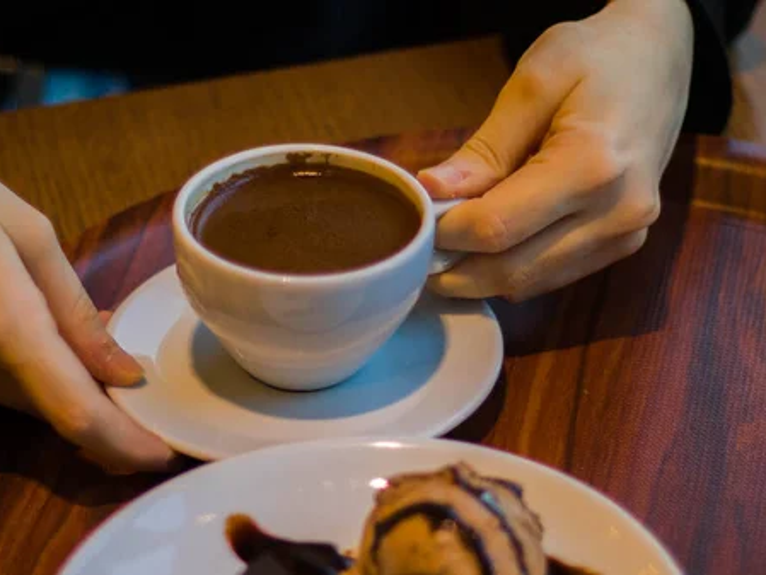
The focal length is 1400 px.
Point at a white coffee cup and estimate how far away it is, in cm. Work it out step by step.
Pixel: (306, 304)
Edges: (186, 294), (456, 260)
Size in the image = sqrt((456 - 186)**2 + (294 - 260)**2) = 272 px
Real size ~ 9.5 cm
Distance from the camera = focal length * real size / size in the image = 1400 * 9.5 / 272 = 48.9 cm
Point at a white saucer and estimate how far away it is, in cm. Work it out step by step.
Pixel: (272, 417)
Edges: (108, 389), (497, 376)
Size in the image = sqrt((497 - 108)**2 + (389 - 376)**2) = 389 px
Real size ~ 14.4 cm
Distance from the camera = focal length * real size / size in the image = 1400 * 14.4 / 389 = 51.8 cm
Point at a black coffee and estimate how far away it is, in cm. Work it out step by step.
Pixel: (304, 219)
Edges: (191, 219), (418, 219)
Size in the image = 418 - 191 = 227 px
Real size ~ 8.5 cm
Distance from the camera = focal length * real size / size in the image = 1400 * 8.5 / 227 = 52.4 cm
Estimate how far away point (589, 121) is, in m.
0.548
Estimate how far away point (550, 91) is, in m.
0.560
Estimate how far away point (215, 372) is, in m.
0.531
